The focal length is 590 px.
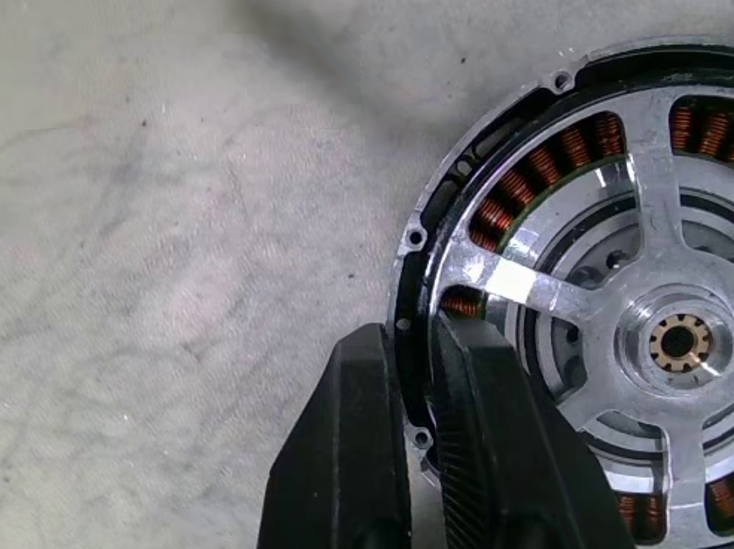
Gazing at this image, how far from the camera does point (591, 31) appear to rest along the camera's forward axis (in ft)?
0.423

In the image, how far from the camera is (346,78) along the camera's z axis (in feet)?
0.417

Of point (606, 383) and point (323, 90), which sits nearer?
point (606, 383)

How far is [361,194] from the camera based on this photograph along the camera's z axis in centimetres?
12.7

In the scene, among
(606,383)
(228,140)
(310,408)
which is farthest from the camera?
(228,140)

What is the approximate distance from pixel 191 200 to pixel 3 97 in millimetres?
46

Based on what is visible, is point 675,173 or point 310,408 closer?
point 310,408

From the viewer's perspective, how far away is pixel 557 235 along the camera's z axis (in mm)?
110

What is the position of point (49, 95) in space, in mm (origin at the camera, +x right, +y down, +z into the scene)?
(-68, -38, 125)

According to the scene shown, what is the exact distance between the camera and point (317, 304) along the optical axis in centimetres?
12.6

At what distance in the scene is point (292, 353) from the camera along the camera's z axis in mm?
127

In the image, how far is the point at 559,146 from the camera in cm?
10.7

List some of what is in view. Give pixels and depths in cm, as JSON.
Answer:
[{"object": "spoked rotor", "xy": [670, 339], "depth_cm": 10.0}, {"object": "round motor housing", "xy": [442, 235], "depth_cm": 10.7}]

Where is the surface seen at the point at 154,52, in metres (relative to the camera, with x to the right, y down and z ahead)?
(-0.046, -0.048, 0.126)

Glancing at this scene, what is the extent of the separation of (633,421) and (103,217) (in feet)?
0.375

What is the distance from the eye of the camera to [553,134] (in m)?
0.103

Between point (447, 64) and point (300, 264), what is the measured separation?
53mm
